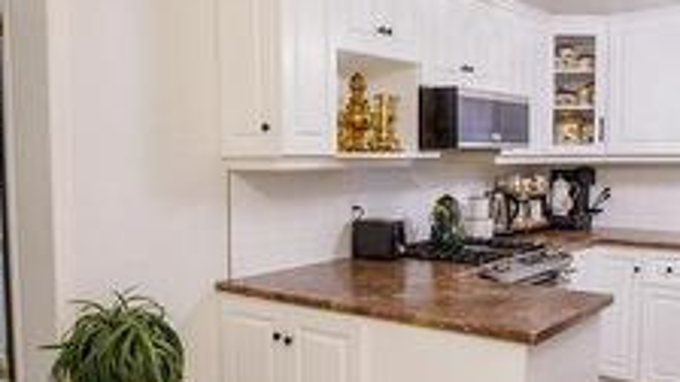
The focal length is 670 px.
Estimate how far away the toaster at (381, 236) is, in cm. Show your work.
Edge pixels: (350, 238), (406, 238)
Physical span ≈ 27.0 cm
Apparent span = 406 − 350 = 56 px
Distance = focal length × physical span ÷ apparent span = 670 × 27.0 ÷ 56 = 323.0 cm
